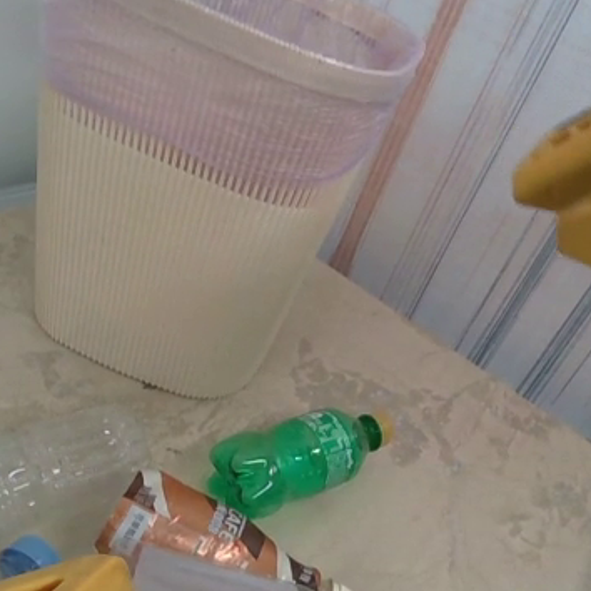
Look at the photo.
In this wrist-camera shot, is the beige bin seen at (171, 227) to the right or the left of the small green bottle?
Left

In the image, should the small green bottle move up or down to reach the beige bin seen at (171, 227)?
Up

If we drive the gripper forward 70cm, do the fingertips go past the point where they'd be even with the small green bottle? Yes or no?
Yes

